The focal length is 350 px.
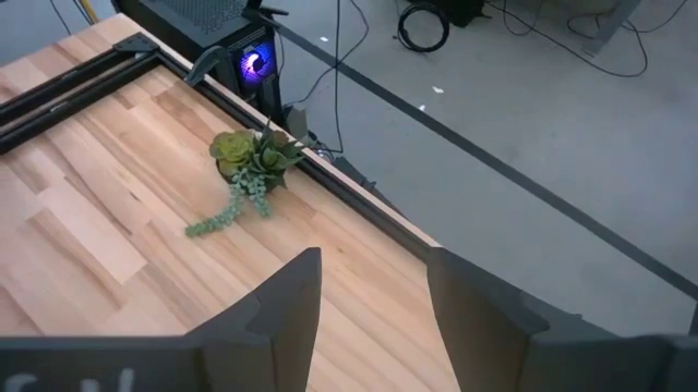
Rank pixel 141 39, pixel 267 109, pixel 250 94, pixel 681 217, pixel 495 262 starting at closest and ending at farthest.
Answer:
pixel 141 39 → pixel 250 94 → pixel 267 109 → pixel 495 262 → pixel 681 217

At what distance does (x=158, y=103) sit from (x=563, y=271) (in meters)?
1.595

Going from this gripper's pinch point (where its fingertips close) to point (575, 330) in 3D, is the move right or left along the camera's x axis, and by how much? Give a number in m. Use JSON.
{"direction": "right", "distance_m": 0.028}

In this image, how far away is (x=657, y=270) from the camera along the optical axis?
5.013 feet

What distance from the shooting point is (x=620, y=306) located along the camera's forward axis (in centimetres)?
143.4

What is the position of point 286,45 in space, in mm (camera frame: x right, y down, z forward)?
(-345, -881, 2030)

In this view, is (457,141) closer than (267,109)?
No

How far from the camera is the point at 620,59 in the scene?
2.232 m

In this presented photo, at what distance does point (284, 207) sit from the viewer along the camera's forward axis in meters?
0.542

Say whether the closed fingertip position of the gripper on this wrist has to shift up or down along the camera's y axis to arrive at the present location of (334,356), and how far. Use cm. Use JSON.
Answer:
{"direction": "down", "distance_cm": 18.3}

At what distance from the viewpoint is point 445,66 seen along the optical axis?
204.6cm

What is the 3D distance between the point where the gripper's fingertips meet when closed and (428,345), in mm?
407

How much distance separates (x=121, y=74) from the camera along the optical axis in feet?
2.051

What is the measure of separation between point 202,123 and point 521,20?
2.484 metres

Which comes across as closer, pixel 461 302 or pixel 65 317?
pixel 461 302

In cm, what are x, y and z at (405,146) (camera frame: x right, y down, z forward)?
(28.8, -25.1, 173.0)

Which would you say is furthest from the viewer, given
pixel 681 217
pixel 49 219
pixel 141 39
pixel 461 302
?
pixel 681 217

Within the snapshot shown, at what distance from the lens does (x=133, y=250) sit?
0.487 meters

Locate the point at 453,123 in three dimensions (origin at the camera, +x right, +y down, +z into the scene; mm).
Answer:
(557, -387, 1836)

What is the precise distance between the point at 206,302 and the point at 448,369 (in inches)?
12.86

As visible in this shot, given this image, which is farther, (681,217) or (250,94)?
(681,217)

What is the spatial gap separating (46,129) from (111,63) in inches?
6.35

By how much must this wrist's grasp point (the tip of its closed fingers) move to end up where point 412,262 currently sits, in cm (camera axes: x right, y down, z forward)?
(8.7, 7.7, 40.8)

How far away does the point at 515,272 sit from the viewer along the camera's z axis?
1.463 metres

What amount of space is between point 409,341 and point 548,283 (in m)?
1.255

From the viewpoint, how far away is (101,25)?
70.1 cm

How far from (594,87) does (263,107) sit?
1969 mm
